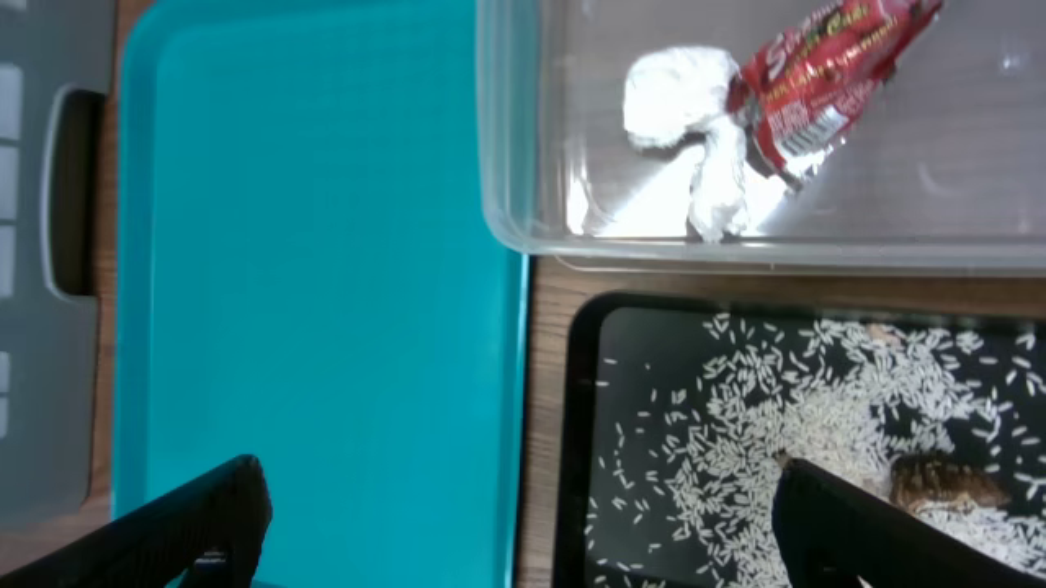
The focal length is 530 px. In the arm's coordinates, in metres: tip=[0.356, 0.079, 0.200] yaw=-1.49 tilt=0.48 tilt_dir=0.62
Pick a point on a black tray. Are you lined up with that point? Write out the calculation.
Black tray: pixel (641, 329)
Spot straight below the gripper: (617, 348)
Error right in the picture ≈ 0.013 m
Error up in the picture ≈ 0.011 m
Picture right, in the arm's axes = (cos(yaw), sin(yaw)) = (cos(-1.49), sin(-1.49)) = (0.081, -0.997)
Picture up, in the arm's axes = (-sin(yaw), cos(yaw)) = (0.997, 0.081)
Move = error right * picture right + error up * picture up = 0.013 * (0.081, -0.997) + 0.011 * (0.997, 0.081) = (0.012, -0.012) m
Goal = tip + move = (0.356, 0.079) + (0.012, -0.012) = (0.368, 0.067) m
Length of the move = sqrt(0.012^2 + (-0.012)^2) = 0.017 m
Lined up (within 0.02 m)? 0.017 < 0.02, so yes
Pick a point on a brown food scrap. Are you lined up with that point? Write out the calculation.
Brown food scrap: pixel (932, 479)
Spot straight below the gripper: (617, 348)
Error right in the picture ≈ 0.140 m
Error up in the picture ≈ -0.050 m
Picture right, in the arm's axes = (cos(yaw), sin(yaw)) = (cos(-1.49), sin(-1.49)) = (0.081, -0.997)
Picture up, in the arm's axes = (-sin(yaw), cos(yaw)) = (0.997, 0.081)
Move = error right * picture right + error up * picture up = 0.140 * (0.081, -0.997) + (-0.050) * (0.997, 0.081) = (-0.039, -0.144) m
Goal = tip + move = (0.356, 0.079) + (-0.039, -0.144) = (0.317, -0.065) m
Length of the move = sqrt((-0.039)^2 + (-0.144)^2) = 0.149 m
Lined up (within 0.02 m)? 0.149 >= 0.02, so no
